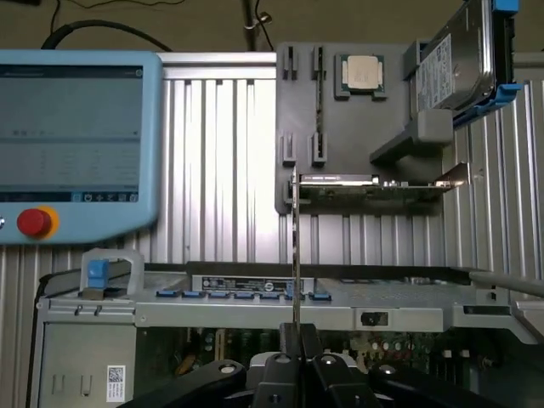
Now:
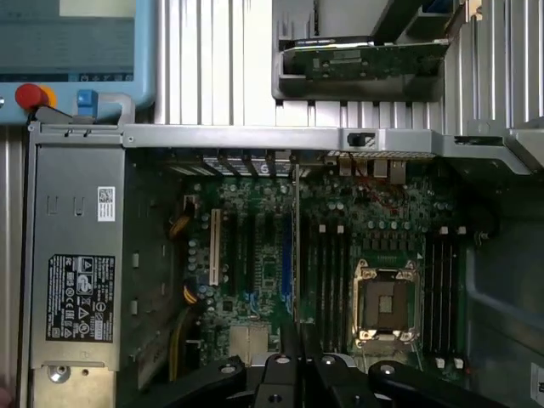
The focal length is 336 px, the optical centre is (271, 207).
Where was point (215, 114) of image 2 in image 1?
[219, 228]
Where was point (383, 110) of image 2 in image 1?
[385, 224]
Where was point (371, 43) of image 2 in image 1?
[376, 181]
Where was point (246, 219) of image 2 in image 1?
[251, 340]
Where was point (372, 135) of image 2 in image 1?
[385, 314]
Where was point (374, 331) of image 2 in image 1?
out of view
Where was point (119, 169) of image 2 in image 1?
[130, 347]
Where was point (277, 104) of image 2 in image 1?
[280, 216]
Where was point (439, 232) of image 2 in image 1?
[442, 354]
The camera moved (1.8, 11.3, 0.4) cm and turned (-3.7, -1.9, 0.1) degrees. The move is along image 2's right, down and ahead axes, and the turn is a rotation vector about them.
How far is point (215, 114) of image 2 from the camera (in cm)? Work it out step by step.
Same point in image 1: (219, 228)
Lens distortion: small
Without the rotation = (219, 228) rotated by (3.7, 1.9, -0.1) degrees = (230, 206)
Parallax in y = 206 - 114 = 92 px
Pixels from centre = 206 - 207 = -1 px
Depth = (focal length × move down - pixels from centre × move ahead) / parallax = (336 × 11.3 - (-1) × 0.4) / 92 = (3796.8 - (-0.4)) / 92 = 3797.2 / 92 = 41.3 cm
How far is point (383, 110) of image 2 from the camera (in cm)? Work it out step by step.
Same point in image 1: (385, 224)
Lens distortion: small
Without the rotation = (385, 224) rotated by (3.7, 1.9, -0.1) degrees = (397, 202)
Parallax in y = 202 - 110 = 92 px
Pixels from centre = 202 - 207 = -5 px
Depth = (focal length × move down - pixels from centre × move ahead) / parallax = (336 × 11.3 - (-5) × 0.4) / 92 = (3796.8 - (-2)) / 92 = 3798.8 / 92 = 41.3 cm
